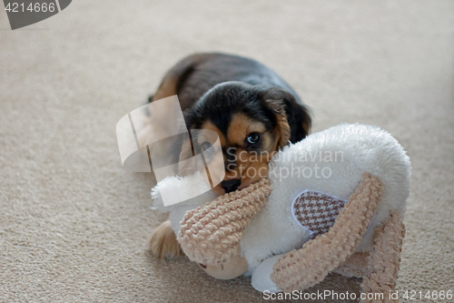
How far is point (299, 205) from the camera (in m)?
0.665
